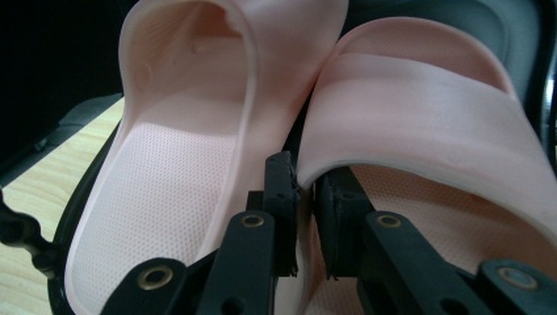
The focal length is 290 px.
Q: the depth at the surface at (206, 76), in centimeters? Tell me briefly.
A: The surface at (206, 76) lies at roughly 18.3cm from the camera.
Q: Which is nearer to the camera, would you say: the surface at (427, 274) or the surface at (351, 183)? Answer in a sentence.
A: Between the surface at (427, 274) and the surface at (351, 183), the one more in the foreground is the surface at (427, 274).
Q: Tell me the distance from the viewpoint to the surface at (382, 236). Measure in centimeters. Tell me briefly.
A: From the lens, the surface at (382, 236) is about 6.4cm away.
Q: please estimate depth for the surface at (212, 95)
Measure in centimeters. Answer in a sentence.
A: Judging by eye, the surface at (212, 95) is 17.7cm from the camera.
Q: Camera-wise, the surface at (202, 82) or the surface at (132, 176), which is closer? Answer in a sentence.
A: Of the surface at (202, 82) and the surface at (132, 176), the camera is closer to the surface at (132, 176).
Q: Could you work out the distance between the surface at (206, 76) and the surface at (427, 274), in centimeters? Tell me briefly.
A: The surface at (206, 76) and the surface at (427, 274) are 16.6cm apart.
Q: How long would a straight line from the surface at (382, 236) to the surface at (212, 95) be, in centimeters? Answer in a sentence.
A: distance from the surface at (382, 236) to the surface at (212, 95) is roughly 14.2cm
